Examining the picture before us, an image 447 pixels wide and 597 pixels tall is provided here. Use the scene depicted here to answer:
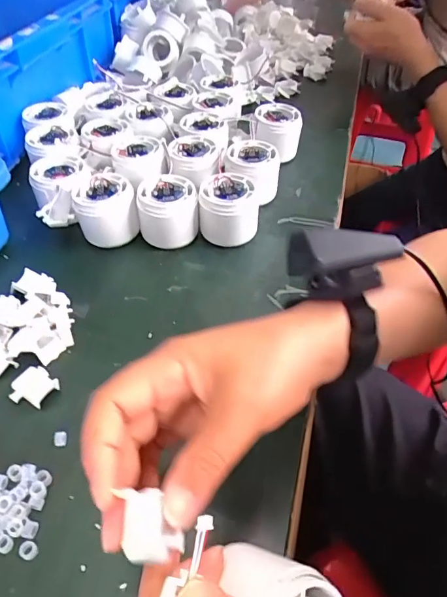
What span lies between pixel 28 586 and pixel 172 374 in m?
0.151

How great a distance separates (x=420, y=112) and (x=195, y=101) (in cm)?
34.4

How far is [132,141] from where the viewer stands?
48.3cm

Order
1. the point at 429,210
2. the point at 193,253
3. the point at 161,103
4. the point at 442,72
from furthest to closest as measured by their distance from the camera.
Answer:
the point at 429,210 > the point at 442,72 > the point at 161,103 > the point at 193,253

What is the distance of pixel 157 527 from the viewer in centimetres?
18.9

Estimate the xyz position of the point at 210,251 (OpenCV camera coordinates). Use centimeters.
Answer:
(-1.3, -4.7, 43.7)

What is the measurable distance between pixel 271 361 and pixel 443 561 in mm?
381

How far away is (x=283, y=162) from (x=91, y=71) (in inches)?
12.78

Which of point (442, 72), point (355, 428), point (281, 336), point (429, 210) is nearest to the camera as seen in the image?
point (281, 336)

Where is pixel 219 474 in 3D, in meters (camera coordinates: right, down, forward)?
(-0.002, 0.079, 0.197)

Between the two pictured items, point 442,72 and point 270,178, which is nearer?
point 270,178

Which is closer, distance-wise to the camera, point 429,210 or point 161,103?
point 161,103

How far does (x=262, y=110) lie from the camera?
523mm

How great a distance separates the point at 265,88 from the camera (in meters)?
0.683

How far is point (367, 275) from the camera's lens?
261mm

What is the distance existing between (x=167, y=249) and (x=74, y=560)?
27.3 cm

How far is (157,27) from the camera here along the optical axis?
0.655m

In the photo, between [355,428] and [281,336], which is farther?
[355,428]

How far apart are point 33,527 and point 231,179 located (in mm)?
327

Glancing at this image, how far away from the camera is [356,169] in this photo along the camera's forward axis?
56.75 inches

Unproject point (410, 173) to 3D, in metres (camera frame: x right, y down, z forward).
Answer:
(0.405, -0.271, 0.950)

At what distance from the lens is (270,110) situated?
1.733ft

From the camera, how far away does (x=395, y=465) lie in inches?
18.49
